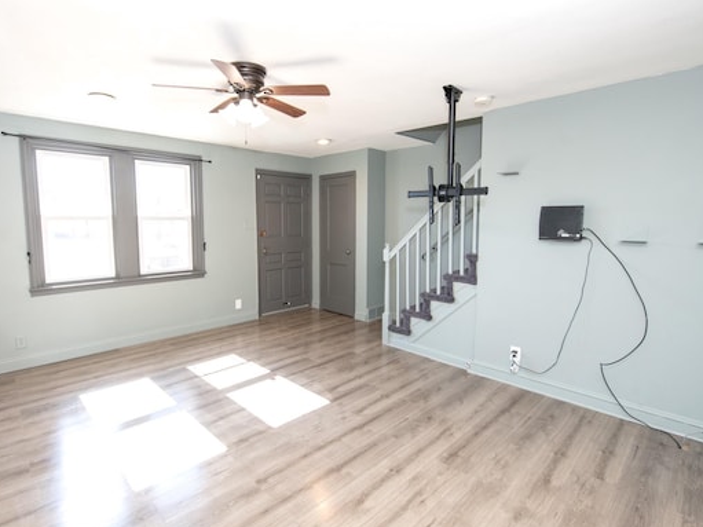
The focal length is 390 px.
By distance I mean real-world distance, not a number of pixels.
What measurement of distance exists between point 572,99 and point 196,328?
15.1 feet

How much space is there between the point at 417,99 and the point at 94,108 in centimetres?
279

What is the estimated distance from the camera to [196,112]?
11.2ft

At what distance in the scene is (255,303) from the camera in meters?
5.55

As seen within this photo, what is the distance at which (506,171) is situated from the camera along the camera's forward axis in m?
3.50

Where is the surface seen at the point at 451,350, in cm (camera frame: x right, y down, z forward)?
(101, 89, 406)

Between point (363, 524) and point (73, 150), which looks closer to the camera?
point (363, 524)

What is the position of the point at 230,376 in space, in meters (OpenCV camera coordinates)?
(-1.15, 1.06, 3.55)

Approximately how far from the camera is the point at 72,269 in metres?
3.90

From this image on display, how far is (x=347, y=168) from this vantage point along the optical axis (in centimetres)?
569

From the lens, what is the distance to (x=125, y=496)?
6.50 ft

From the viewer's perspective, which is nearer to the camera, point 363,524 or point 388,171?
point 363,524

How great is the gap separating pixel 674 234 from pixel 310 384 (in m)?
2.93

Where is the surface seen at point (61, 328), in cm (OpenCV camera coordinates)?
(-302, 67, 378)

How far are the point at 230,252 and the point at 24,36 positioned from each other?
11.2ft

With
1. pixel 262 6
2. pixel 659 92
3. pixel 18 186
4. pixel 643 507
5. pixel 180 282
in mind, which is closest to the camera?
pixel 262 6

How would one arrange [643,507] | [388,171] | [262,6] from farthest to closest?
[388,171] > [643,507] > [262,6]

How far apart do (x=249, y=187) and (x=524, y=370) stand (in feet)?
13.0

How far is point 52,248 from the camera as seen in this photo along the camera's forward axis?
147 inches

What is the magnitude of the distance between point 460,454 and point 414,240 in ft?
9.29

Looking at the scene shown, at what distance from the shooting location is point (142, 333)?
14.3 ft

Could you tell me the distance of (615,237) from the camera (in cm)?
305
